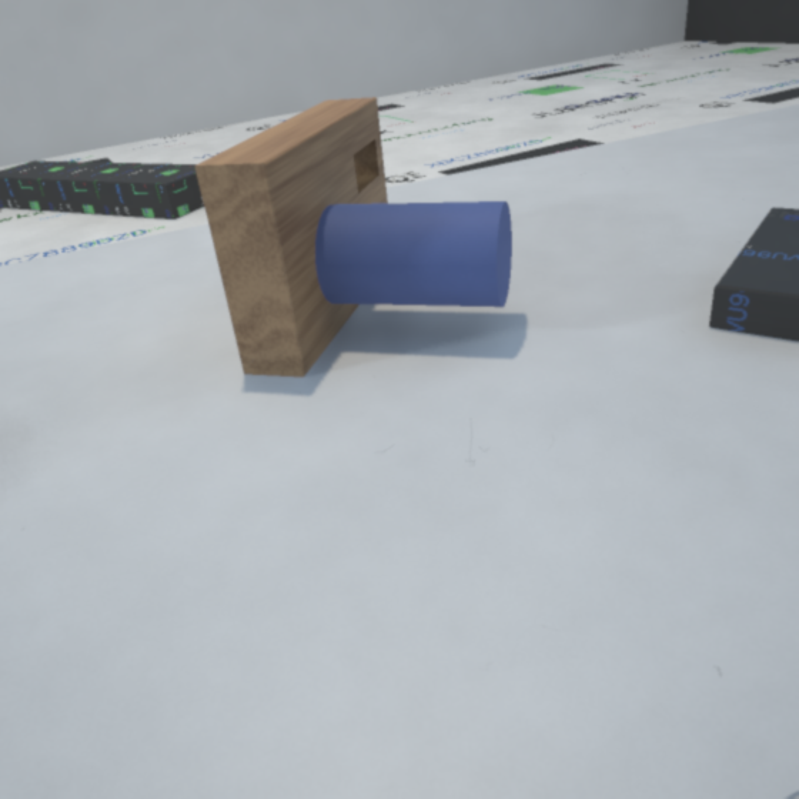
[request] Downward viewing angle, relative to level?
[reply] about 30 degrees
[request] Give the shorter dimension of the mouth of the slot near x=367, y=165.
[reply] about 0.6 inches
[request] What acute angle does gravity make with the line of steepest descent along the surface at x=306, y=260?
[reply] about 0 degrees
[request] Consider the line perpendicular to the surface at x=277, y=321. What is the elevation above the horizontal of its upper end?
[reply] about 0 degrees
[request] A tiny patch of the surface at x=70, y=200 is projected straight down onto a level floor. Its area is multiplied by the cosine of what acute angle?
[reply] about 90 degrees
